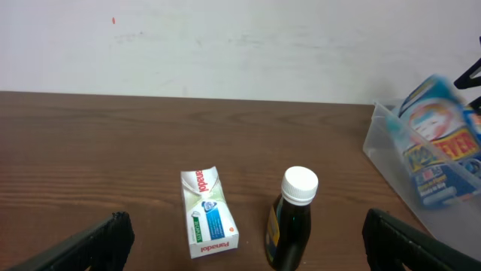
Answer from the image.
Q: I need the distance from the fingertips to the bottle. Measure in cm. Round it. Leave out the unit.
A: 14
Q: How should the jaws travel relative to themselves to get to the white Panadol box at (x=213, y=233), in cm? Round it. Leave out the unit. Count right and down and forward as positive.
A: [-3, +13, +11]
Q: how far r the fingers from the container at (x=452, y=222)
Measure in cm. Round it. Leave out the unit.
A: 31
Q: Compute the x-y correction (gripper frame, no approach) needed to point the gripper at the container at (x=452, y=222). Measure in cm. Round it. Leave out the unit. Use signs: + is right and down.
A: [+24, +14]
